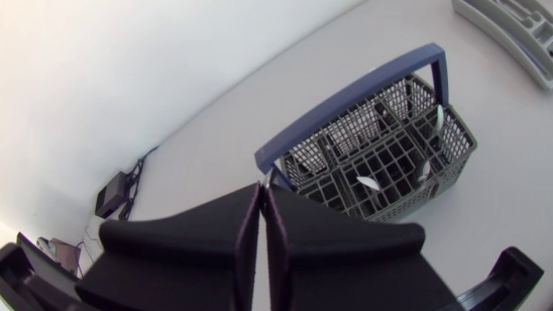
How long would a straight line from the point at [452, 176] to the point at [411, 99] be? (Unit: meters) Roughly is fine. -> 0.11 m
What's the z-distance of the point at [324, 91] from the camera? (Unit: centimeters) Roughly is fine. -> 48 cm
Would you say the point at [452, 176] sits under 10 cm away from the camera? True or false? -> false
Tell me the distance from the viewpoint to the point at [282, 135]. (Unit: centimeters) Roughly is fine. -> 20 cm
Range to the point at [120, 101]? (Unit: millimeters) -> 590 mm
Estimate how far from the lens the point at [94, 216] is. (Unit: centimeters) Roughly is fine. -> 87 cm
